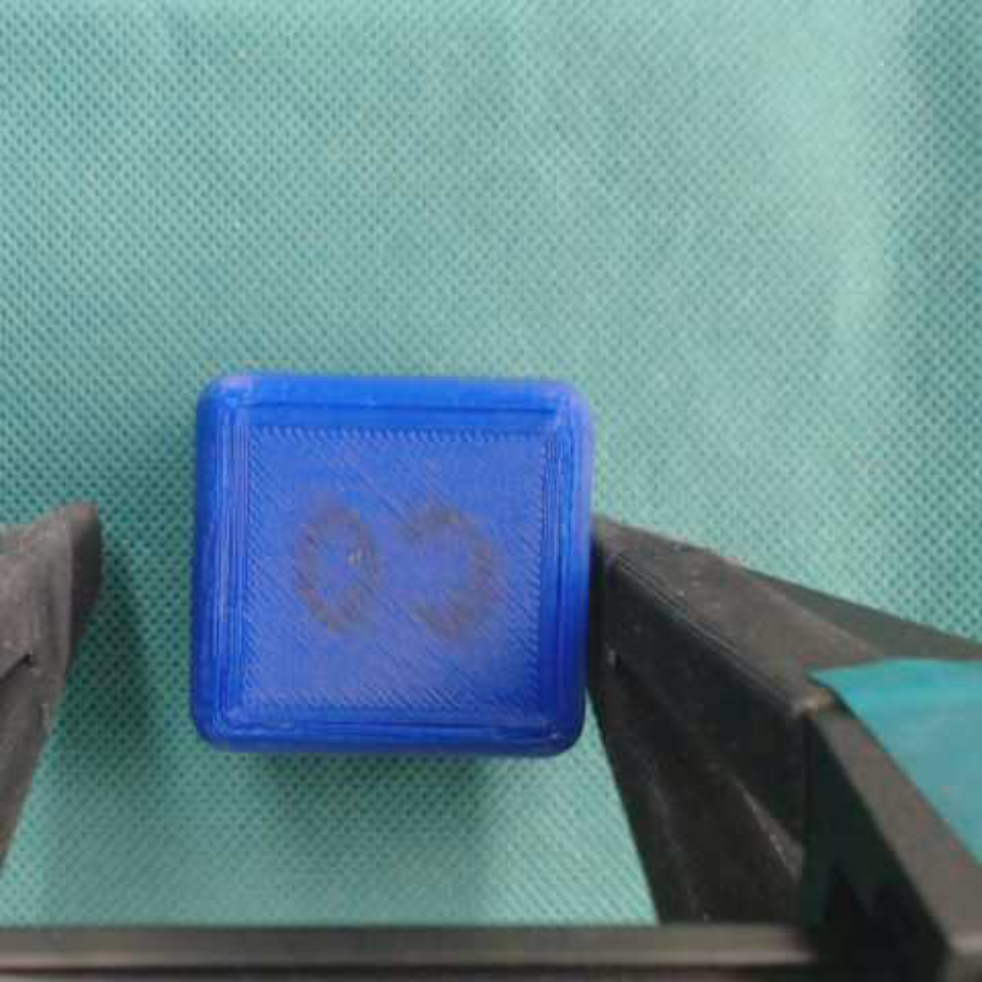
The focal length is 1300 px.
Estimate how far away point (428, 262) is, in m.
0.167
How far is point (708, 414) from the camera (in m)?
0.168
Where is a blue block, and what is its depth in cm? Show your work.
Pixel: (393, 526)
Endpoints: (195, 560), (588, 569)
Apparent size = sqrt((588 - 195)^2 + (569 - 560)^2) = 393 px
Physical size: about 4.1 cm
Distance from the camera = focal length * physical size / apparent size = 1300 * 4.1 / 393 = 13.6 cm
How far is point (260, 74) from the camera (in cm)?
16.7
